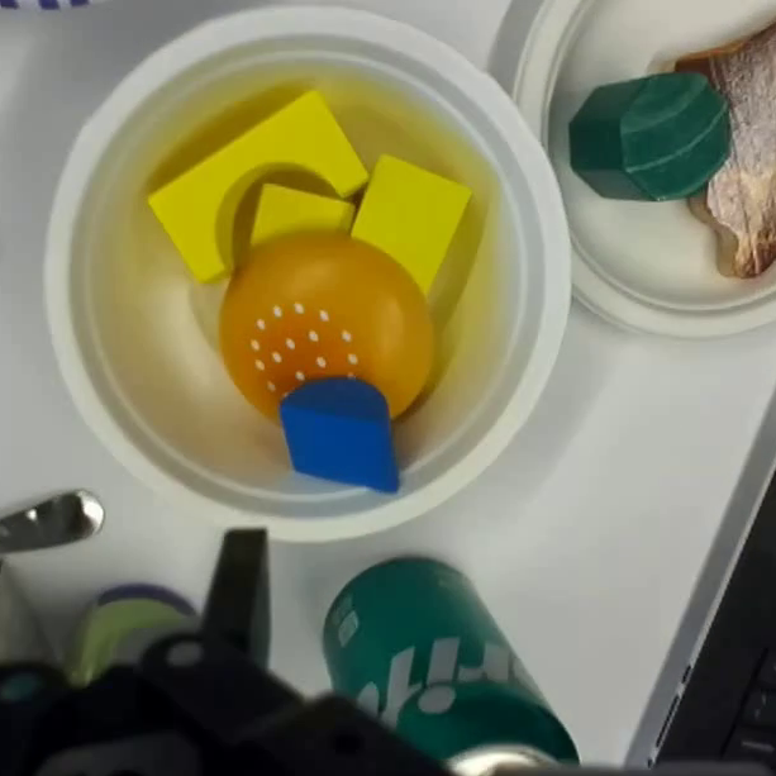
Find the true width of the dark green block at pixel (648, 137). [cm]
Probably around 5.1 cm.

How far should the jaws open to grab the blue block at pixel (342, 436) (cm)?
Just about 3.4 cm.

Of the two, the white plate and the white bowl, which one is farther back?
The white plate.

